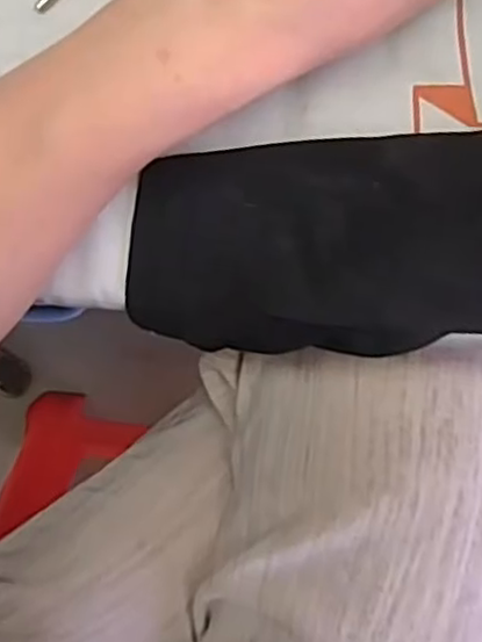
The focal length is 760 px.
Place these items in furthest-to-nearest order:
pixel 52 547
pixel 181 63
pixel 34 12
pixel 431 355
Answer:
pixel 52 547 > pixel 431 355 > pixel 34 12 > pixel 181 63

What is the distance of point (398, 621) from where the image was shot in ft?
1.261

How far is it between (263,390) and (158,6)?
24.7cm

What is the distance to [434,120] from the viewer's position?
24.9 cm

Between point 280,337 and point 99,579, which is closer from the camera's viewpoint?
point 280,337

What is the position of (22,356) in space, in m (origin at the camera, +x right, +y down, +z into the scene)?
(-0.288, 0.046, 1.000)

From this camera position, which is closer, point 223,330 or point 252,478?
point 223,330

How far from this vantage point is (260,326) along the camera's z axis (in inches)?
9.94

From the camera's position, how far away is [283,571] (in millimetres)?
389

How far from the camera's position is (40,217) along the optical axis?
0.686 feet

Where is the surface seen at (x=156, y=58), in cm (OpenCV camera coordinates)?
(-2.2, -7.1, 19.6)

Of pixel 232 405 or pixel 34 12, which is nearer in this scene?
pixel 34 12

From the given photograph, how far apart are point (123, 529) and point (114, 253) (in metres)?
0.235

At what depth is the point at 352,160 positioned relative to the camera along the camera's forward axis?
0.248m

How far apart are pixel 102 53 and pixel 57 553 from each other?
32.1cm

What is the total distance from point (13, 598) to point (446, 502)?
0.759ft

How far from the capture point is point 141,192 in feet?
0.816

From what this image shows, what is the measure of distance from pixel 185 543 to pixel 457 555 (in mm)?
136

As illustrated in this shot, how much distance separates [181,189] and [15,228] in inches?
2.44

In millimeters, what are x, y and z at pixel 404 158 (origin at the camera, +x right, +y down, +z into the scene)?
(52, -52, 247)

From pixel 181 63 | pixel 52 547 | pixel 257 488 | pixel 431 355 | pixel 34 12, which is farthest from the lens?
pixel 52 547

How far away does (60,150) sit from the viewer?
0.657ft

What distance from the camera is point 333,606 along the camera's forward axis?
384mm
